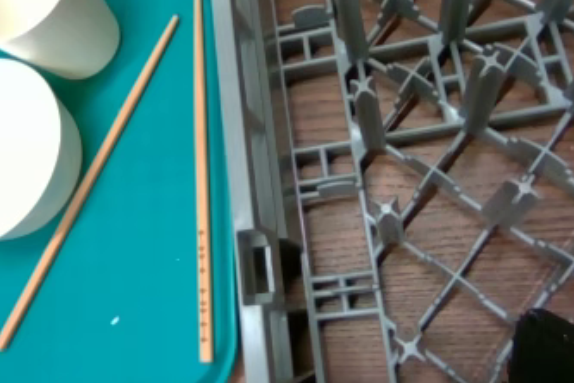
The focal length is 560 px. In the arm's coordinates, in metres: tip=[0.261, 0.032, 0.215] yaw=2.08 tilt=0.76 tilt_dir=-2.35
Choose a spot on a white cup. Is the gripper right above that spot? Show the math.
White cup: pixel (43, 37)
Spot straight below the gripper: (347, 314)
Offset right in the image ~ -0.165 m
Offset up in the image ~ 0.153 m
Image right, in the arm's axes = (cos(yaw), sin(yaw)) = (cos(2.08), sin(2.08)) = (-0.487, 0.873)
Image up, in the arm's axes = (-sin(yaw), cos(yaw)) = (-0.873, -0.487)
Move = offset right * image right + offset up * image up = -0.165 * (-0.487, 0.873) + 0.153 * (-0.873, -0.487) = (-0.053, -0.219) m
New position = tip + move = (0.261, 0.032) + (-0.053, -0.219) = (0.208, -0.187) m
Length of the move = sqrt((-0.053)**2 + (-0.219)**2) = 0.225 m
Lined up (within 0.02 m)? 0.225 >= 0.02, so no
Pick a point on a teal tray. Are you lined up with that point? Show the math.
Teal tray: pixel (88, 375)
Spot straight below the gripper: (347, 314)
Offset right in the image ~ -0.153 m
Offset up in the image ~ -0.037 m
Image right, in the arm's axes = (cos(yaw), sin(yaw)) = (cos(2.08), sin(2.08)) = (-0.487, 0.873)
Image up, in the arm's axes = (-sin(yaw), cos(yaw)) = (-0.873, -0.487)
Move = offset right * image right + offset up * image up = -0.153 * (-0.487, 0.873) + (-0.037) * (-0.873, -0.487) = (0.107, -0.116) m
New position = tip + move = (0.261, 0.032) + (0.107, -0.116) = (0.368, -0.084) m
Length of the move = sqrt(0.107**2 + (-0.116)**2) = 0.158 m
Lined up (within 0.02 m)? 0.158 >= 0.02, so no
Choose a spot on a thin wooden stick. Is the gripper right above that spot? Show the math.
Thin wooden stick: pixel (166, 38)
Spot straight below the gripper: (347, 314)
Offset right in the image ~ -0.114 m
Offset up in the image ~ 0.175 m
Image right, in the arm's axes = (cos(yaw), sin(yaw)) = (cos(2.08), sin(2.08)) = (-0.487, 0.873)
Image up, in the arm's axes = (-sin(yaw), cos(yaw)) = (-0.873, -0.487)
Move = offset right * image right + offset up * image up = -0.114 * (-0.487, 0.873) + 0.175 * (-0.873, -0.487) = (-0.097, -0.185) m
New position = tip + move = (0.261, 0.032) + (-0.097, -0.185) = (0.164, -0.153) m
Length of the move = sqrt((-0.097)**2 + (-0.185)**2) = 0.209 m
Lined up (within 0.02 m)? 0.209 >= 0.02, so no
